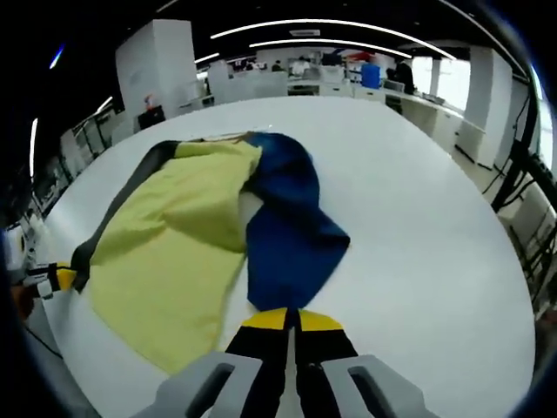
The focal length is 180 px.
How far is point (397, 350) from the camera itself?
0.287 ft

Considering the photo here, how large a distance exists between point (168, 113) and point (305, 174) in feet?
10.159

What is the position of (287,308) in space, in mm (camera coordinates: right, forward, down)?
(0, 105, 52)

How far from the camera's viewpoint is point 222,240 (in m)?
0.157

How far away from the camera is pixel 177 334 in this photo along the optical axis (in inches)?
4.08

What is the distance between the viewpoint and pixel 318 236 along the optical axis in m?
0.155

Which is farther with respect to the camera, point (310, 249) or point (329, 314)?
point (310, 249)

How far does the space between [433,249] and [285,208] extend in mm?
157

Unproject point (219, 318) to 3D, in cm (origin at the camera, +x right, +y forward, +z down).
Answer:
(-4.9, 11.5, 6.9)

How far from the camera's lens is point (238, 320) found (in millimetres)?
115

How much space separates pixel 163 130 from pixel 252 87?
54.3 cm

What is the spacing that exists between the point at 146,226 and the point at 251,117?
46.1 centimetres

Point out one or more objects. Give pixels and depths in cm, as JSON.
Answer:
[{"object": "blue panel", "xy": [288, 227], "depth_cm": 16.7}]

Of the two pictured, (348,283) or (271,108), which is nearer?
(348,283)

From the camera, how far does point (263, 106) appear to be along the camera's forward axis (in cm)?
60.7

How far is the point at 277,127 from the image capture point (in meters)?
0.390

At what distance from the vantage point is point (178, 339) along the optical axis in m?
0.101

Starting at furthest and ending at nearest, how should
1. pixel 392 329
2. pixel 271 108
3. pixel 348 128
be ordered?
pixel 271 108 > pixel 348 128 > pixel 392 329
